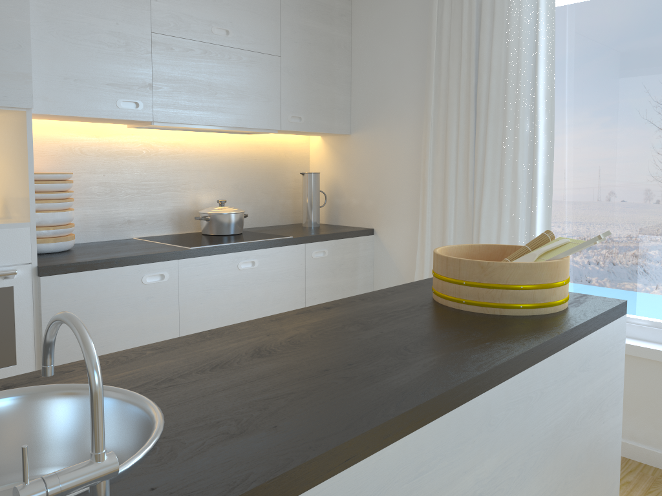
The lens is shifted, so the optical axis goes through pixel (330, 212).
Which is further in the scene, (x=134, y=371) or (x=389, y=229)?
(x=389, y=229)

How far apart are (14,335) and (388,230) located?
6.93ft

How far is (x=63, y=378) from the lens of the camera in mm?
1026

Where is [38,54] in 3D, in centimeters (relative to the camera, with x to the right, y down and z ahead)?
(-120, -64, 234)

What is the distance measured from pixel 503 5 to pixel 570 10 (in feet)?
1.05

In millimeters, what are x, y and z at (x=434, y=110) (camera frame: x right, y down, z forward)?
(578, -571, 3208)

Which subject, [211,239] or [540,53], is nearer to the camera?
[540,53]

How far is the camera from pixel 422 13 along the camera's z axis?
3.29 meters

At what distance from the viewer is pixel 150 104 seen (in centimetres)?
271

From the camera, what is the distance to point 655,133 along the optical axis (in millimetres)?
2573

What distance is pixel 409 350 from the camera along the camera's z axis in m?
1.19

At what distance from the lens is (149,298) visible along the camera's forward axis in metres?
2.53

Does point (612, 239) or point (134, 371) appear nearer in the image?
point (134, 371)

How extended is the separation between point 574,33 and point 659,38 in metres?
0.39

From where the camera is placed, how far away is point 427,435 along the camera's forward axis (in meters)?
0.93

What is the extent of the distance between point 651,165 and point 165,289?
2.27 meters

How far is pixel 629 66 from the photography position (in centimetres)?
264

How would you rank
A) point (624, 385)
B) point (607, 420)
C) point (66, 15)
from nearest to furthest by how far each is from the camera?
point (607, 420)
point (66, 15)
point (624, 385)

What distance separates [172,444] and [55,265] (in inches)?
66.8

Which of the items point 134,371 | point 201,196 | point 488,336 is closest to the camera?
point 134,371

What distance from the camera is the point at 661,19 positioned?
254cm

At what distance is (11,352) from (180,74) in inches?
57.0

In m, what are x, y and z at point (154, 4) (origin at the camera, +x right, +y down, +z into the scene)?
(-0.83, -0.98, 2.69)
